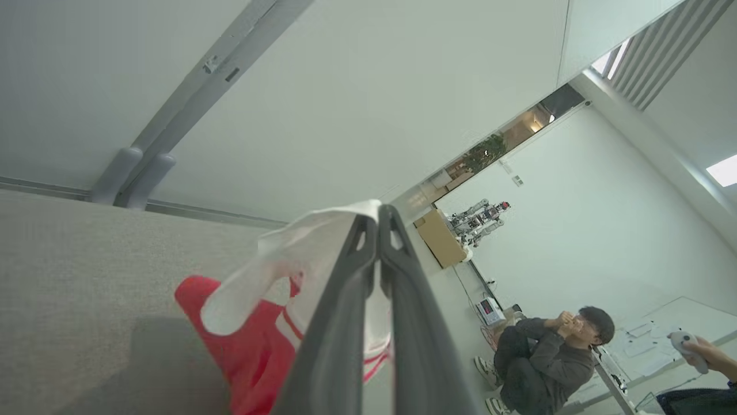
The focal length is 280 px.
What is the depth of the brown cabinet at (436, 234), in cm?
292.3
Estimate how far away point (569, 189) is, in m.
3.833
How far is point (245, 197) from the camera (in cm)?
85.3
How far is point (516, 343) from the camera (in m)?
1.831
